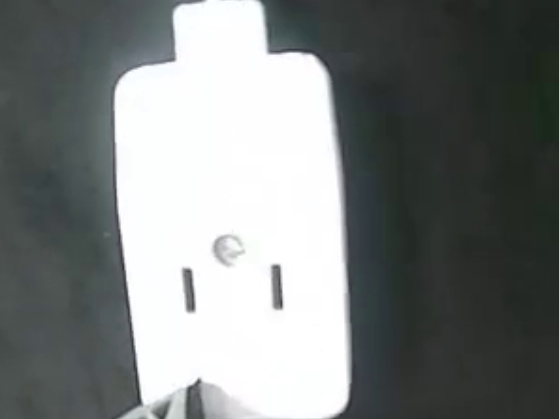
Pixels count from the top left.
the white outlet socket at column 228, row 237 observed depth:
11.6 centimeters
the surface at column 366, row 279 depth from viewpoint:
13.3 centimeters
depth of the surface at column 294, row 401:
11.5 centimeters
